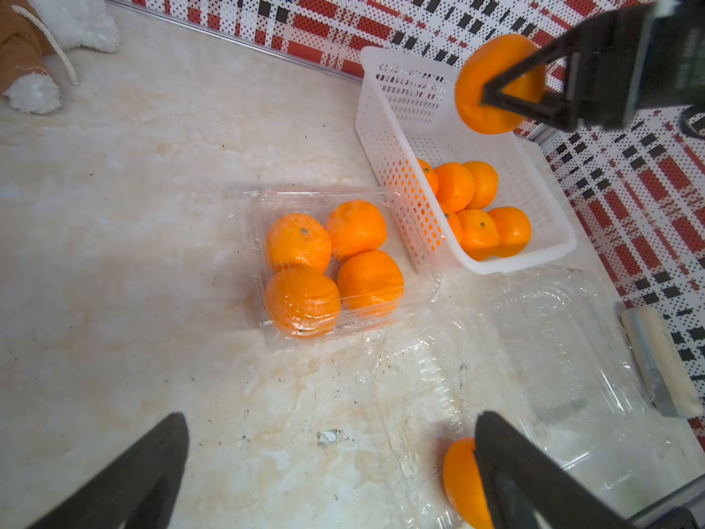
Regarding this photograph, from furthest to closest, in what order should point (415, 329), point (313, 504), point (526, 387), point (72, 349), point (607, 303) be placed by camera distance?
point (607, 303)
point (526, 387)
point (415, 329)
point (313, 504)
point (72, 349)

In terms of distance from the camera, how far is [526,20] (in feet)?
1.979

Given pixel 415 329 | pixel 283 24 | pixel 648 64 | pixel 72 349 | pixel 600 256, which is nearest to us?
pixel 648 64

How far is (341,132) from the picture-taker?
1.609 feet

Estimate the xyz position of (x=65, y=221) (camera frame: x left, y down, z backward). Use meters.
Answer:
(0.270, -0.037, -0.258)

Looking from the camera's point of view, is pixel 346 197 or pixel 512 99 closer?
pixel 512 99

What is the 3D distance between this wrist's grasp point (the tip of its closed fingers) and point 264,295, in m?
0.190

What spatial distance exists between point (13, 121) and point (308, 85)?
15.12 inches

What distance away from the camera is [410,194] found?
385mm

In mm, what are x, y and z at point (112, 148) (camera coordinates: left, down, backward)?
(264, -119, -305)

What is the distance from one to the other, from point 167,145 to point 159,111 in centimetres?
5.1

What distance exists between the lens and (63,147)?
0.282 m

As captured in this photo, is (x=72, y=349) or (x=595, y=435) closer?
(x=72, y=349)

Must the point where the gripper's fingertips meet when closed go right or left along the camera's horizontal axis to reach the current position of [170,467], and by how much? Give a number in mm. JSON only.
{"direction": "left", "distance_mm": 46}

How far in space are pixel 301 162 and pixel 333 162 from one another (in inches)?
2.13

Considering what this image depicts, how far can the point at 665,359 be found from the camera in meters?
0.554

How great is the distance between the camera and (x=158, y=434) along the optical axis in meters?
0.079

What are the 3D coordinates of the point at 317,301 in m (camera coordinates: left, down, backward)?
(0.032, 0.031, -0.264)

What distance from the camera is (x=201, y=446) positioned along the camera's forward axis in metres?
0.239

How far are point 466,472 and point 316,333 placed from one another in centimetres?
19.3

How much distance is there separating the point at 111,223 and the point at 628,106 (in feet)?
1.399

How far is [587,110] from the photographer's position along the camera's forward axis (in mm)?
229

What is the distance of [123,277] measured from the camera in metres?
0.261

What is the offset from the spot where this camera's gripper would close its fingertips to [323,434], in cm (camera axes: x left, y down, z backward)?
(2.2, 10.4, -19.2)

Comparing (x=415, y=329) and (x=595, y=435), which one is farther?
(x=595, y=435)

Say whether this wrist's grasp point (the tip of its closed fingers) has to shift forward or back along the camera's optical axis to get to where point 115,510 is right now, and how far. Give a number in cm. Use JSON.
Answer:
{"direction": "back", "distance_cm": 3.4}

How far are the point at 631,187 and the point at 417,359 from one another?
67.3 cm
